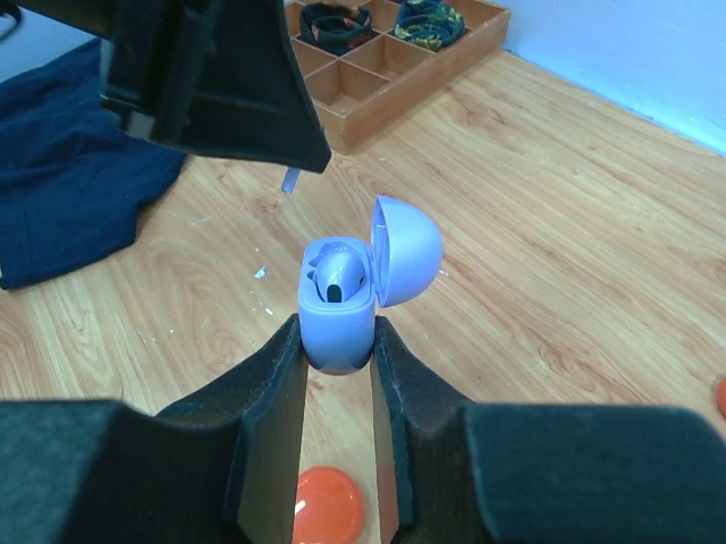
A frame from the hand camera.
1. which one is more distant the point at [255, 87] or the lavender charging case at [338, 323]
Use a full sentence.
From the camera's viewpoint, the farther of the point at [255, 87] and the lavender charging case at [338, 323] is the point at [255, 87].
2. which one is more distant the point at [701, 503] or the point at [238, 169]
Use a full sentence.
From the camera's viewpoint, the farther of the point at [701, 503] and the point at [238, 169] is the point at [238, 169].
3. which one is more distant the point at [428, 298] or the point at [214, 125]
Use a full sentence.
From the camera's viewpoint, the farther of the point at [428, 298] and the point at [214, 125] is the point at [428, 298].
4. which one is more distant the point at [445, 167] or the point at [477, 73]
Use a full sentence.
From the camera's viewpoint, the farther of the point at [445, 167] and the point at [477, 73] is the point at [477, 73].
5. What distance is there between the point at [428, 298] and the point at [477, 73], in mm? Tell me briefly.
Straight-line distance, the point at [428, 298] to the point at [477, 73]: 383mm.
6. What is the distance between the lavender charging case at [338, 323] and the point at [445, 167], measured point to point, in mm? Use a full sentence.
The lavender charging case at [338, 323] and the point at [445, 167] sit about 396mm from each other.
7. Give the 3D distance separating the point at [214, 125] and the point at [238, 169]. Use mm. Use a full sentence.
Measured in 3D, the distance from the point at [214, 125] to the point at [238, 169] is 312mm.
